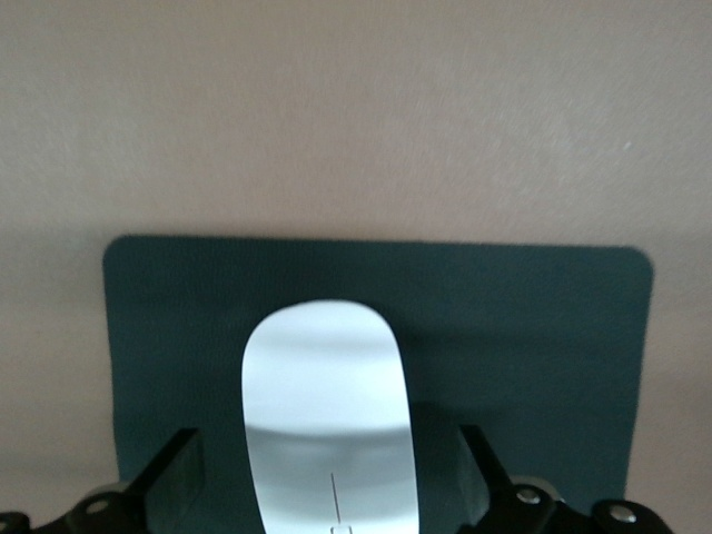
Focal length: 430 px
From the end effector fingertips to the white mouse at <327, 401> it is 1.8 centimetres.
